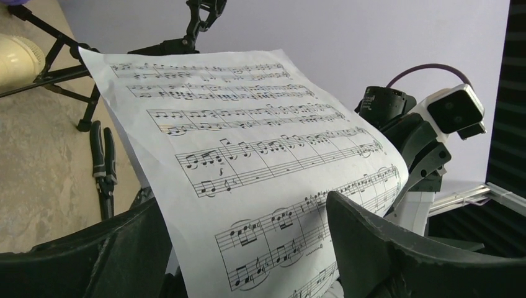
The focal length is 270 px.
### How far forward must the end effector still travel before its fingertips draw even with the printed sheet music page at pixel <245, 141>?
2.1 cm more.

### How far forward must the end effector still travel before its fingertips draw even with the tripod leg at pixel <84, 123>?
20.5 cm more.

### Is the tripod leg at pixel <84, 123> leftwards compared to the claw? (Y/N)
Y

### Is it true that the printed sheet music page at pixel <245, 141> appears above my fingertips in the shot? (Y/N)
Y.

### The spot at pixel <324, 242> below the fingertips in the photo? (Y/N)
Y.

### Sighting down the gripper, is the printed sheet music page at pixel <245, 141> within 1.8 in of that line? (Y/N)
Y

